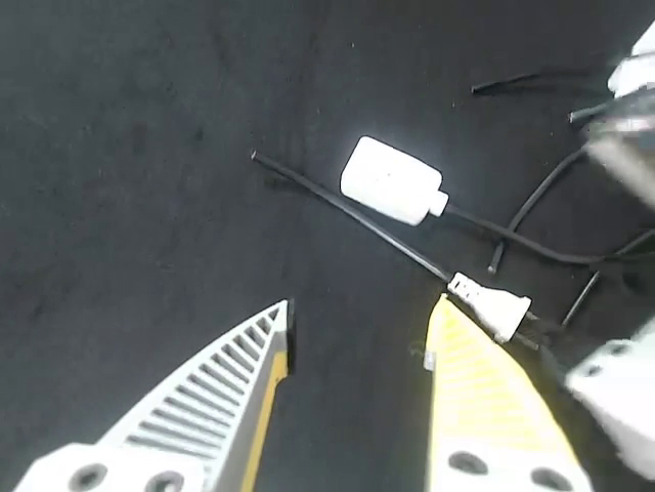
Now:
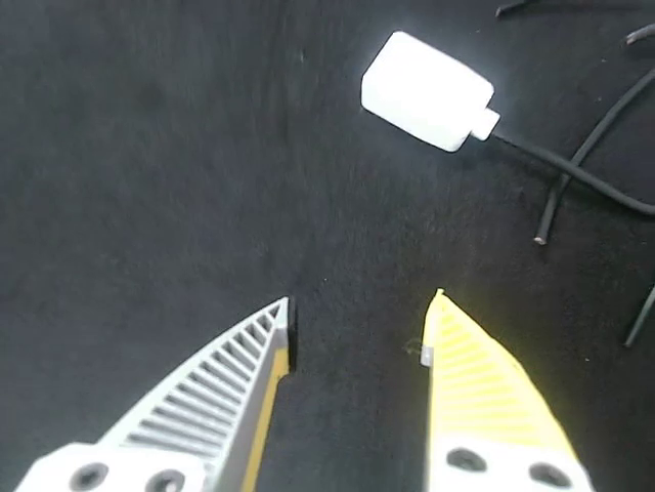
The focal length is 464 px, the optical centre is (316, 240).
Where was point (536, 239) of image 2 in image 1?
[490, 268]
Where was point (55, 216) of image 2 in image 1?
[118, 228]
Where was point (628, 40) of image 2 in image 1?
[570, 118]
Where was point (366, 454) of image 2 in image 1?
[353, 423]
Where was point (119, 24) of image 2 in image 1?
[173, 77]
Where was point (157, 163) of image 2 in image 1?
[200, 191]
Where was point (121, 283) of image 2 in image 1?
[169, 283]
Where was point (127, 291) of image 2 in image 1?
[173, 290]
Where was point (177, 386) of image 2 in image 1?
on the gripper
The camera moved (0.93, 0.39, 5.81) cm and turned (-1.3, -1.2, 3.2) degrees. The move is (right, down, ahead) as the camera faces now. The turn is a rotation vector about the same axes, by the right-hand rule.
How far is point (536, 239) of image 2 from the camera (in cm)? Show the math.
Match in image 1: (490, 268)
Lens distortion: small
Without the rotation = (490, 268) rotated by (1.3, 1.2, -3.2) degrees = (502, 248)
Shift in x = 502 − 536 = -34 px
Pixels from centre = 502 − 316 = 186 px
Depth = (focal length × move right − pixels from centre × move ahead) ÷ shift = (464 × 0.93 − 186 × 5.81) ÷ (-34) = (431.52 − 1080.66) ÷ (-34) = -649.14 ÷ (-34) = 19.1 cm
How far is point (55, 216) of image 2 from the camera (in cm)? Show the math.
Match in image 1: (118, 228)
Lens distortion: small
Without the rotation = (118, 228) rotated by (1.3, 1.2, -3.2) degrees = (129, 228)
Shift in x = 129 − 55 = 74 px
Pixels from centre = 129 − 316 = -187 px
Depth = (focal length × move right − pixels from centre × move ahead) ÷ shift = (464 × 0.93 − (-187) × 5.81) ÷ 74 = (431.52 − (-1086.47)) ÷ 74 = 1517.99 ÷ 74 = 20.5 cm
